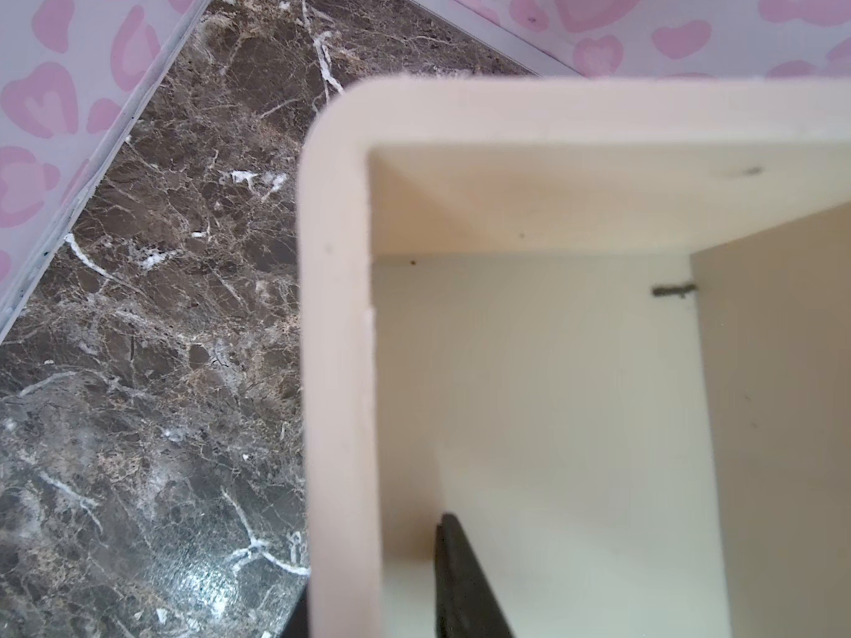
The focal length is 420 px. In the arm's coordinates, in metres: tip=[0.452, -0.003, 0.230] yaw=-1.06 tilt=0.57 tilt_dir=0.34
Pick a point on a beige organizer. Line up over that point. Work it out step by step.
Beige organizer: pixel (677, 471)
Spot straight below the gripper: (365, 404)
Error right in the image ≈ 0.090 m
Error up in the image ≈ 0.005 m (as if seen from straight overhead; perspective puts the point's pixel below the landing spot)
Image right, in the arm's axes = (cos(yaw), sin(yaw)) = (cos(-1.06), sin(-1.06)) = (0.489, -0.872)
Image up, in the arm's axes = (-sin(yaw), cos(yaw)) = (0.872, 0.489)
Move = error right × image right + error up × image up = 0.090 × (0.489, -0.872) + 0.005 × (0.872, 0.489) = (0.048, -0.076) m
Goal = tip + move = (0.452, -0.003) + (0.048, -0.076) = (0.500, -0.079) m
Length of the move = √(0.048² + (-0.076)²) = 0.090 m
Already lined up (within 0.02 m)? 0.090 ≥ 0.02, so no
